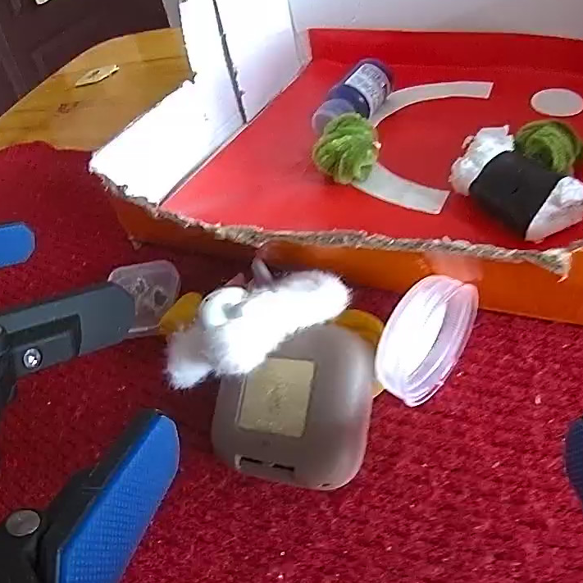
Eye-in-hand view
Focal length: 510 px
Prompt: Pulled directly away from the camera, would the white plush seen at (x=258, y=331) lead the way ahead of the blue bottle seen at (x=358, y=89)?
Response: no

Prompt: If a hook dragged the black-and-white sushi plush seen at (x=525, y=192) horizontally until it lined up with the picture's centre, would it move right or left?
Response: left

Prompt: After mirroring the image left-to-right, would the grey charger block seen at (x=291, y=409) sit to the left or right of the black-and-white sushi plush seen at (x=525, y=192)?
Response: right

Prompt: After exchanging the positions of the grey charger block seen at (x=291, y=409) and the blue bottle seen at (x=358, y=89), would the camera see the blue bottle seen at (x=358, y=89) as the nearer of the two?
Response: yes

